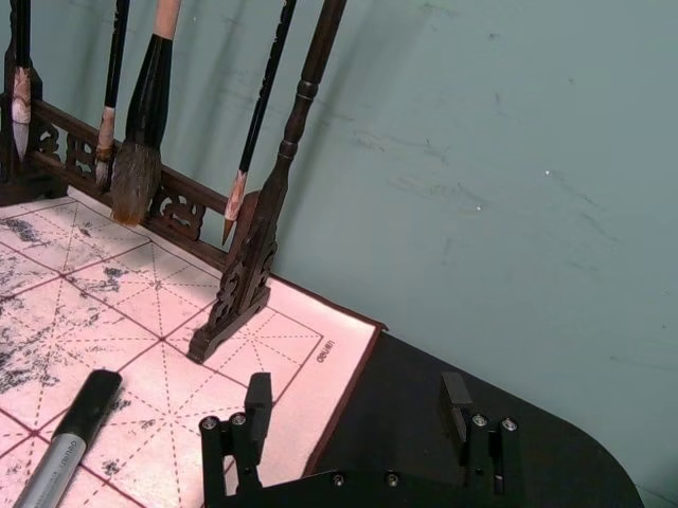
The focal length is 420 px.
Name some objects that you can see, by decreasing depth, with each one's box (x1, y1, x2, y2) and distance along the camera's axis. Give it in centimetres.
dark wooden brush rack: [0, 0, 346, 363]; 43.4 cm
calligraphy brush: [12, 0, 31, 161]; 32.5 cm
white calligraphy practice mat: [0, 189, 378, 508]; 32.4 cm
calligraphy brush: [95, 0, 129, 189]; 31.5 cm
calligraphy brush: [110, 0, 181, 225]; 29.5 cm
gray black marker: [14, 369, 122, 508]; 21.8 cm

